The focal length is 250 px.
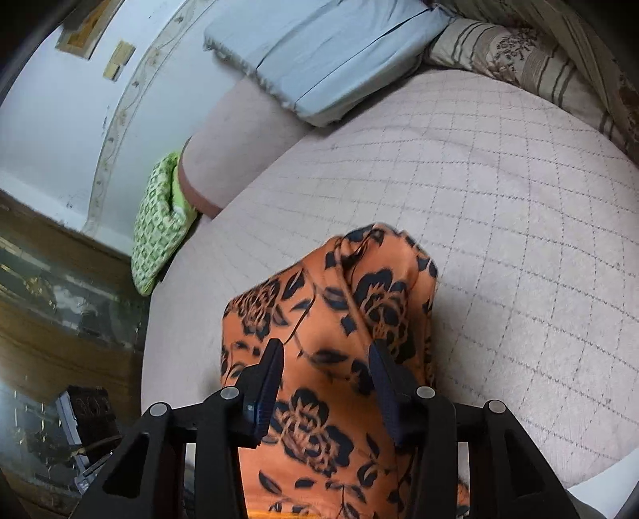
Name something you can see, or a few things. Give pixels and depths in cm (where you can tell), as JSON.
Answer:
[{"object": "pale blue pillow", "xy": [320, 60]}, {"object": "green patterned cloth", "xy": [160, 224], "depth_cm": 66.5}, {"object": "striped cushion", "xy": [531, 64]}]

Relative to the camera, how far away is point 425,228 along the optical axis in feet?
0.701

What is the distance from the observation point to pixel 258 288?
243mm

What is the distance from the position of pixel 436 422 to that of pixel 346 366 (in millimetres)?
107

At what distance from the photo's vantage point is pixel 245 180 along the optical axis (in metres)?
0.604

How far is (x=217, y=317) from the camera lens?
16.58 inches

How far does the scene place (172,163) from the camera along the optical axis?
2.422 ft

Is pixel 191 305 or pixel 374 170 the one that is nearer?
pixel 374 170

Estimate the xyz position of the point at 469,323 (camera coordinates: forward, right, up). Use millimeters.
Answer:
(159, 108, -32)

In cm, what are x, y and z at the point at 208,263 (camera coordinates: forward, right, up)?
(55.9, -27.9, 4.2)

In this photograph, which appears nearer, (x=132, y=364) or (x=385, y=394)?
(x=385, y=394)

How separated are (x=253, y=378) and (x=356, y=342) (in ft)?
0.295

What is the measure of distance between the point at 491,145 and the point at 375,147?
0.163 m

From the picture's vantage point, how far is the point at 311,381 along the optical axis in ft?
0.559

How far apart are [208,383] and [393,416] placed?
1.283 ft

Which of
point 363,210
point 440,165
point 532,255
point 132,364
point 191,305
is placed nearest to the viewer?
point 532,255

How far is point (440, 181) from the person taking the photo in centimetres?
21.7

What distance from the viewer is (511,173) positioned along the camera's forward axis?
163 mm
